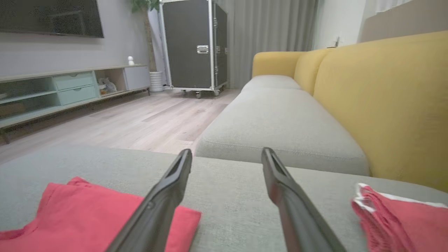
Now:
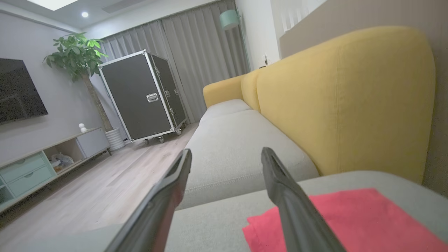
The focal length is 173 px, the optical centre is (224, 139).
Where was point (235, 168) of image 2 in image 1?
[282, 140]
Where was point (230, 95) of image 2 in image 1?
[282, 69]
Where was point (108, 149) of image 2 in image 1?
[148, 89]
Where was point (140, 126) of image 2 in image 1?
[182, 76]
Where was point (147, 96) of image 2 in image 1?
[198, 47]
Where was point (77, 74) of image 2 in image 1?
[137, 4]
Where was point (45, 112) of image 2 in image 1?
[101, 36]
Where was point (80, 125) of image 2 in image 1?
[129, 58]
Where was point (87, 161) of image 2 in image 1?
[127, 94]
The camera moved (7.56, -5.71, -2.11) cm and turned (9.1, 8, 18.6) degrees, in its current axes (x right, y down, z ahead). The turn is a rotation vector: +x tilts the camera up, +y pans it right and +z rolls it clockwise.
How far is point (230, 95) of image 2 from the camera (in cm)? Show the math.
Match in image 1: (282, 69)
Lens distortion: small
With the camera's turn undone = (282, 69) rotated by (-9.1, -8, -18.6) degrees = (235, 91)
Parallax in x = 235 - 230 = 5 px, too small to triangulate
Depth ≈ 271.4 cm
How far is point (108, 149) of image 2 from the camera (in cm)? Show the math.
Match in image 1: (148, 89)
Lens distortion: small
With the camera's turn undone = (148, 89) rotated by (-9.1, -8, -18.6) degrees = (111, 147)
Parallax in x = 111 - 108 = 3 px, too small to triangulate
Depth ≈ 285.0 cm
